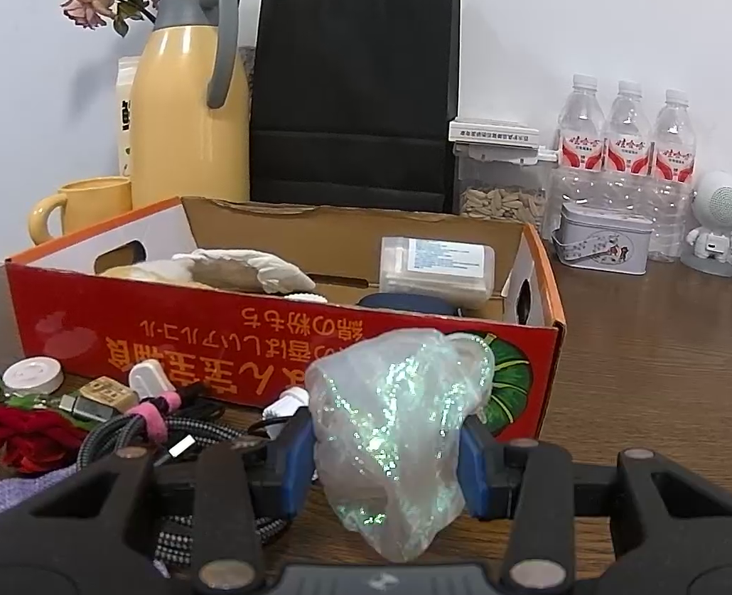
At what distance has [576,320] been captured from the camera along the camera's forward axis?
0.419 meters

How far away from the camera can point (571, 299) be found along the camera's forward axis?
0.468 m

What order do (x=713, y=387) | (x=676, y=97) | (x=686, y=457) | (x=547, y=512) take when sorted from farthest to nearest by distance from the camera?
(x=676, y=97) > (x=713, y=387) > (x=686, y=457) > (x=547, y=512)

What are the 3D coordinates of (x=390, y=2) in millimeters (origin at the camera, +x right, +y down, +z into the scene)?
(26, -346, 552)

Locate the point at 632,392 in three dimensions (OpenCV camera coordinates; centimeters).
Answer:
(17.2, 6.2, 30.8)

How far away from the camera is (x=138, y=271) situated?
1.017 ft

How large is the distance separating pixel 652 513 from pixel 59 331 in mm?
321

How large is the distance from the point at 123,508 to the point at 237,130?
538mm

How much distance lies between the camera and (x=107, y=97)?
810 mm

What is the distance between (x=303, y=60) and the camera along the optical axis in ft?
1.997

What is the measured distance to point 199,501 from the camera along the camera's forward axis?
0.245 ft

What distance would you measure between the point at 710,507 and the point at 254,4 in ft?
2.686

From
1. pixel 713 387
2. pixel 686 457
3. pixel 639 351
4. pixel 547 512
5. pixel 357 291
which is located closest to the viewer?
pixel 547 512

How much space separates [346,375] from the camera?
0.132 m

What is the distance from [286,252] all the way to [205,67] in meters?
0.222

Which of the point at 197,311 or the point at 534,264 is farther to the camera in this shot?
the point at 534,264

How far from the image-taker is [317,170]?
64.1 cm

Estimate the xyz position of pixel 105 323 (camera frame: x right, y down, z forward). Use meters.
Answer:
(-0.147, 0.015, 0.273)

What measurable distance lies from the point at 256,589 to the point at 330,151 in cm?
61.4

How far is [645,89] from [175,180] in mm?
600

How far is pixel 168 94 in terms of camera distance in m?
0.501

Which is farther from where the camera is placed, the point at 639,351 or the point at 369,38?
the point at 369,38

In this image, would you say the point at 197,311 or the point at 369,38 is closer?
the point at 197,311
